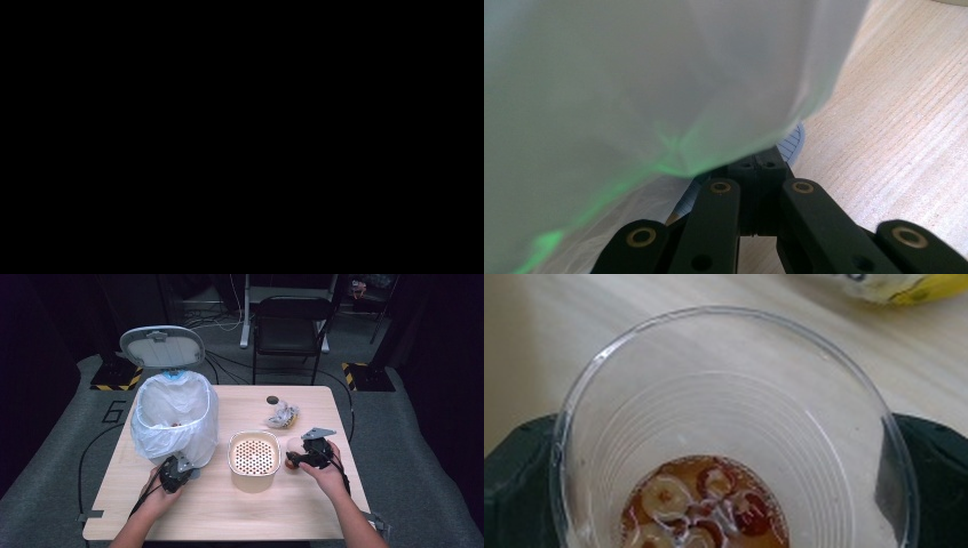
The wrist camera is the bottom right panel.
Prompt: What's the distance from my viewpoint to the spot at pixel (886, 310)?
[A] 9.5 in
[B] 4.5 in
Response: [A] 9.5 in

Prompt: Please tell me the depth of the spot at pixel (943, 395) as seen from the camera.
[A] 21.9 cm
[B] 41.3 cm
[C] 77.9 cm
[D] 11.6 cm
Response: [A] 21.9 cm

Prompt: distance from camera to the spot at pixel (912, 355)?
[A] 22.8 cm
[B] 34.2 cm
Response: [A] 22.8 cm

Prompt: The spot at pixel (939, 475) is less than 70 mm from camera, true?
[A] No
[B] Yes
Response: [A] No

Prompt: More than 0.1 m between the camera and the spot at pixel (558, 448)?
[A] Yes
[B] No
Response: [B] No

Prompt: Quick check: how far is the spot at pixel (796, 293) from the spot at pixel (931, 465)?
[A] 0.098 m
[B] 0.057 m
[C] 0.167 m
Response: [C] 0.167 m

